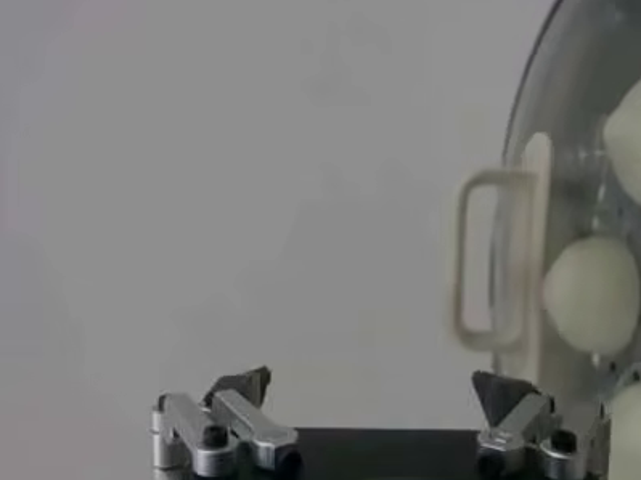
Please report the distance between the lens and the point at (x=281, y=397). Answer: About 21.3 in.
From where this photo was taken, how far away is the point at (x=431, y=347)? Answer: About 21.1 in.
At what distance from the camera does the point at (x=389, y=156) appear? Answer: About 21.3 in.
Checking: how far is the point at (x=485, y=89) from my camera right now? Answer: About 21.1 in.
